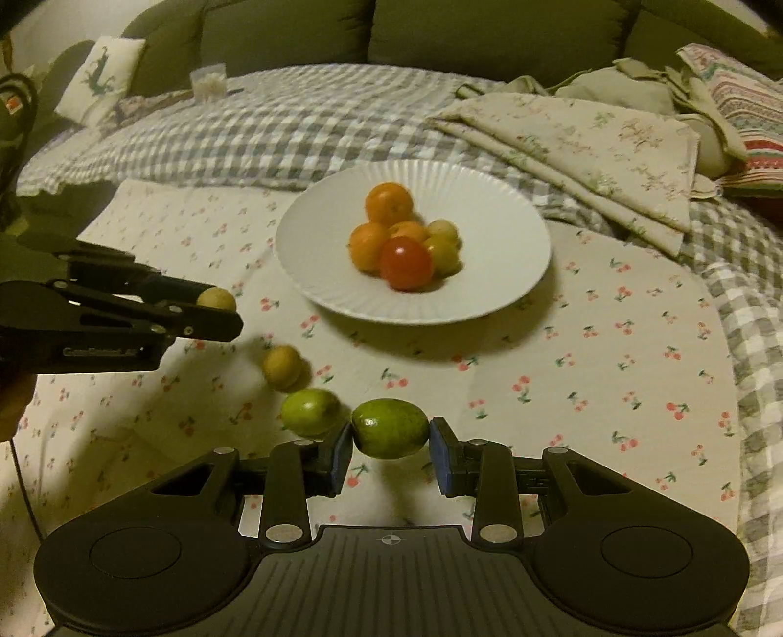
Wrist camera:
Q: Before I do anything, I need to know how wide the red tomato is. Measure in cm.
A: 3.7
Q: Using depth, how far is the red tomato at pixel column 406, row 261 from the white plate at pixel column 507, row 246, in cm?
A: 8.8
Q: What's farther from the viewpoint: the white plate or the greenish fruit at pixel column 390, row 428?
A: white plate
